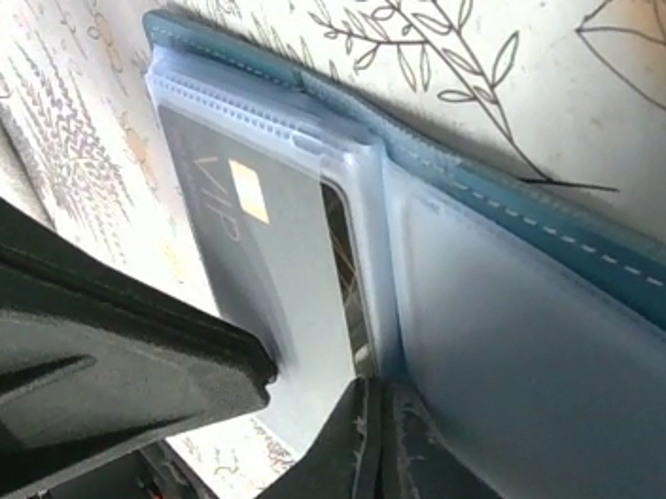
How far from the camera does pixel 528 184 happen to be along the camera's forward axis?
0.103 m

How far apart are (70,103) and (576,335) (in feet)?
0.797

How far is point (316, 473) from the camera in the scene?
0.095 metres

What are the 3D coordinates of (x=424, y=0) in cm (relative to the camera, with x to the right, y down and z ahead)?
(1.2, -3.2, 10.6)

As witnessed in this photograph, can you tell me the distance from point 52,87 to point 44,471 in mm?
175

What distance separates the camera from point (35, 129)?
0.383m

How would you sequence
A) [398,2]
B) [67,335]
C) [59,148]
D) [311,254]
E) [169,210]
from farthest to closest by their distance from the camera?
[59,148] > [169,210] > [67,335] > [311,254] > [398,2]

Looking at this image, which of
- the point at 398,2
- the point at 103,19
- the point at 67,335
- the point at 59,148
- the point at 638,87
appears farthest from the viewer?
the point at 59,148

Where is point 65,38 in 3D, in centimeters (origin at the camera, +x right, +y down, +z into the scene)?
(-8.4, -6.6, 26.8)

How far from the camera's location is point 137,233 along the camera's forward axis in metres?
0.300

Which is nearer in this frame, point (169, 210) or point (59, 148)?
point (169, 210)

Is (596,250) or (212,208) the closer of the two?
(596,250)

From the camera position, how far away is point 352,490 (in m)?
0.089

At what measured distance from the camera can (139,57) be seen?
213mm

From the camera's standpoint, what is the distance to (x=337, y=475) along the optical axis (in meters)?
0.093

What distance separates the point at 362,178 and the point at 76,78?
0.186 m

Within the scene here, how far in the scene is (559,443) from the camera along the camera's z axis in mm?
115

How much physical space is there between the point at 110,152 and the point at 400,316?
0.175m

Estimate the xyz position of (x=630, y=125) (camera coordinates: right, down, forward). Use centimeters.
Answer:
(3.1, -1.3, 8.5)

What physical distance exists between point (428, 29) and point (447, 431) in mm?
69

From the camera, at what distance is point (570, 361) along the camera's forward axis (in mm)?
105

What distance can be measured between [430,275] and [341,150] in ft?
0.075

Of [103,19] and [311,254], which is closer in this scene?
[311,254]
